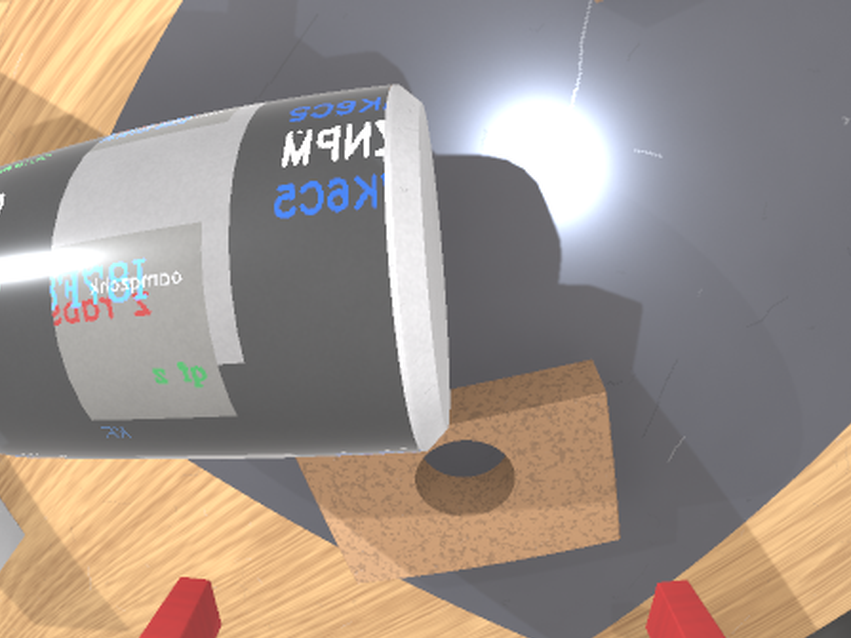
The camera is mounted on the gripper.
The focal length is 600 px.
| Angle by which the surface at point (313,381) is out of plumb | 83 degrees |
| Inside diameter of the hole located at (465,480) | 29 mm |
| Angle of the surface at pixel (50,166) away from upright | 20 degrees |
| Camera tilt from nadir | 24 degrees |
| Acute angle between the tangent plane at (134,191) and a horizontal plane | 47 degrees |
